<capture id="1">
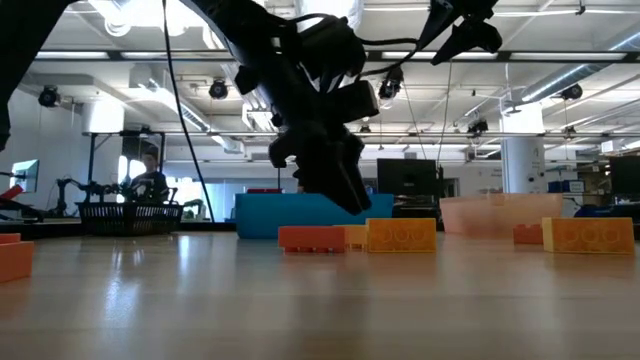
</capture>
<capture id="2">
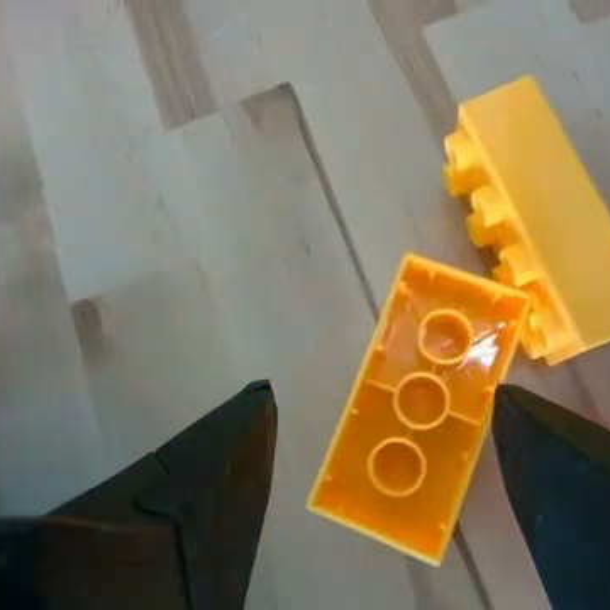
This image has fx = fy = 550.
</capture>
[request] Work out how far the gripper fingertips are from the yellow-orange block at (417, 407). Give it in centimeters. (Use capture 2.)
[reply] 2.1 cm.
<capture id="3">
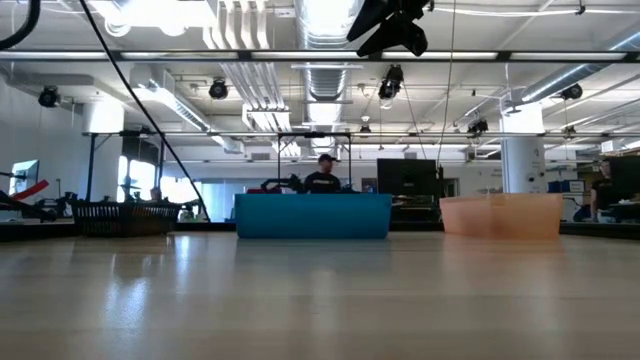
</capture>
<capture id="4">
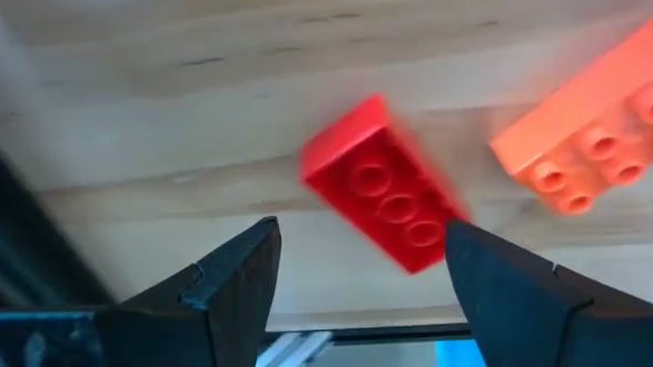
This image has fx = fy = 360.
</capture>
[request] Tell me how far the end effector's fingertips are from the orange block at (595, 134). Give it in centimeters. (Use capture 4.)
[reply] 7.3 cm.
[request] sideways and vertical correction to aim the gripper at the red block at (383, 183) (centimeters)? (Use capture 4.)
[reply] 0.6 cm right / 1.3 cm up.
